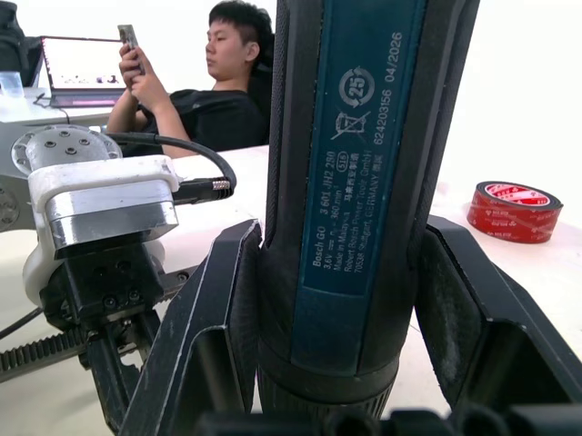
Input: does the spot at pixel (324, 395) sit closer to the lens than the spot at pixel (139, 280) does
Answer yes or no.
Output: Yes
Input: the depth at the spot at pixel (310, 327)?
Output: 0.077 m
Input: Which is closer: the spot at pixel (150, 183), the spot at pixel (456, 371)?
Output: The spot at pixel (456, 371)
